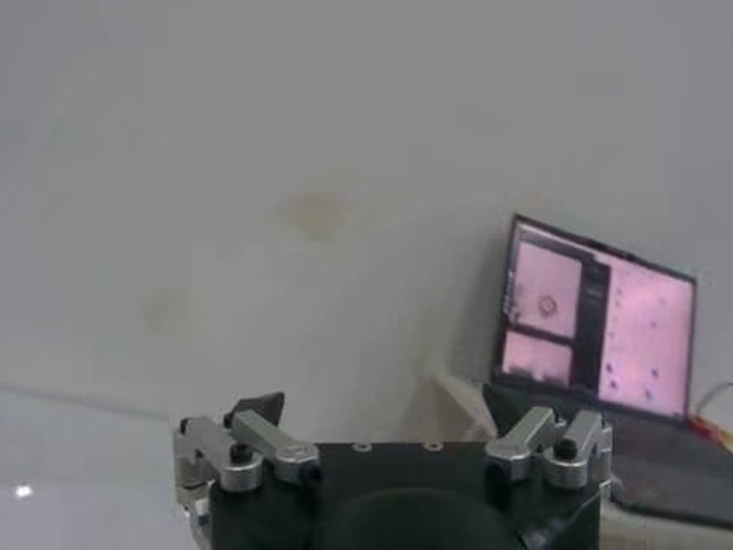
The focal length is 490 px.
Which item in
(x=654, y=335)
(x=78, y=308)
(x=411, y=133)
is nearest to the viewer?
(x=78, y=308)

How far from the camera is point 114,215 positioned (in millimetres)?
600

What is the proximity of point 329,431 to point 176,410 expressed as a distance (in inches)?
8.39

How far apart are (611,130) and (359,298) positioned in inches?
18.61

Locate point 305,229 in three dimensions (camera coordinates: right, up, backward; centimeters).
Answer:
(-8.2, 6.1, -66.3)

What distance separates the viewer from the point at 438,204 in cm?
70.8

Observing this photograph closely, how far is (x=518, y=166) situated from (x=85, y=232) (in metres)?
0.594

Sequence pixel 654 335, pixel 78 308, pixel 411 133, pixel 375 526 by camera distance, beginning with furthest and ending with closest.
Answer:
pixel 654 335, pixel 411 133, pixel 78 308, pixel 375 526

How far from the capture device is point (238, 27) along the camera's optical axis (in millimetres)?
610

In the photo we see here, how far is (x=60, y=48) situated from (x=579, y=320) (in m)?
0.759

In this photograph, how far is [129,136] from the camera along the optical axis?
23.38 inches

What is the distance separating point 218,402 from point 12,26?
51.0cm

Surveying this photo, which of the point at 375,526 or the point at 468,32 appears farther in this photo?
the point at 468,32

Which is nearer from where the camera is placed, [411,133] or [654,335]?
[411,133]

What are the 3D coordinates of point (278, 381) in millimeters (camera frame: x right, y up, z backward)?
(-123, -148, -681)

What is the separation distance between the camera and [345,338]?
0.699 metres

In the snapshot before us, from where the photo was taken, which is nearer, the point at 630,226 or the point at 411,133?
the point at 411,133

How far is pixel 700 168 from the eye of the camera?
2.689 ft

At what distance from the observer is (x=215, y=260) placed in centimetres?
63.8

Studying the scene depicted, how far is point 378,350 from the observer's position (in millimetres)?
716

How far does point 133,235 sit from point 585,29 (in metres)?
0.703

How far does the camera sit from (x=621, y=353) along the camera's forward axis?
0.730m

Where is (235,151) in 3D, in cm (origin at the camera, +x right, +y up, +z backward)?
(-16.7, 15.6, -62.7)
